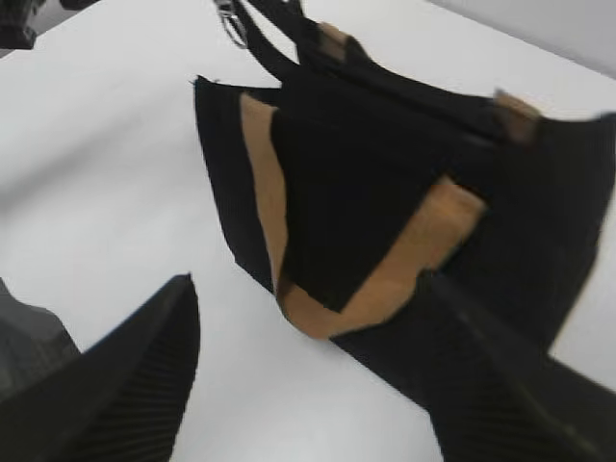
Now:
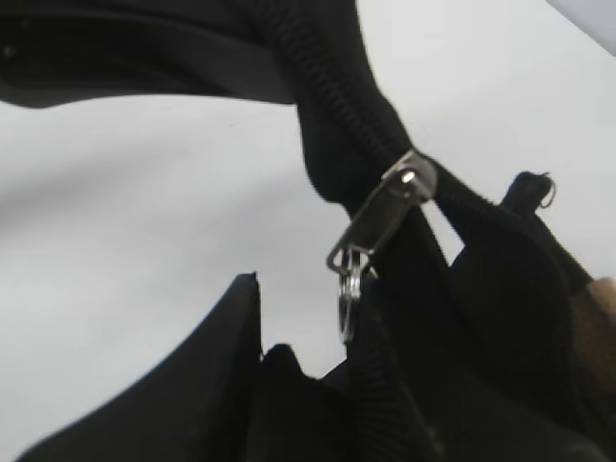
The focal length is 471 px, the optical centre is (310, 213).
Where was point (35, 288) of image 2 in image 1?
[77, 214]
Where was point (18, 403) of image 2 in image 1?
[85, 274]
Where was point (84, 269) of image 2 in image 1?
[106, 194]
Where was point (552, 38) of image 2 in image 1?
out of view
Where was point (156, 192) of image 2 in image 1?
[141, 141]
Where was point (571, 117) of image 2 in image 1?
[394, 29]
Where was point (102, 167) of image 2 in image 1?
[101, 138]
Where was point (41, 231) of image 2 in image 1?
[71, 183]
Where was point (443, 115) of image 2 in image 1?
hidden
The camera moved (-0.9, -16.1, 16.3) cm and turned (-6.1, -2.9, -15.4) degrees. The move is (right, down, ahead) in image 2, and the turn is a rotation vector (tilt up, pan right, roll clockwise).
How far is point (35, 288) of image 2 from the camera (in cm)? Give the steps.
In image 1: (77, 214)
Lens distortion: small
Without the rotation = (77, 214) rotated by (6.1, 2.9, 15.4) degrees = (118, 107)
Parallax in y = 107 - 288 = -181 px
Pixels from centre = 107 - 213 = -106 px
Depth = (focal length * move down - pixels from centre * move ahead) / parallax = (471 * (-16.1) - (-106) * 16.3) / (-181) = (-7583.1 - (-1727.8)) / (-181) = -5855.3 / (-181) = 32.3 cm
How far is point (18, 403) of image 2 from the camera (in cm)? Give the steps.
In image 1: (85, 274)
Lens distortion: small
Without the rotation = (85, 274) rotated by (6.1, 2.9, 15.4) degrees = (112, 166)
Parallax in y = 166 - 403 = -237 px
Pixels from centre = 166 - 213 = -47 px
Depth = (focal length * move down - pixels from centre * move ahead) / parallax = (471 * (-16.1) - (-47) * 16.3) / (-237) = (-7583.1 - (-766.1)) / (-237) = -6817 / (-237) = 28.8 cm
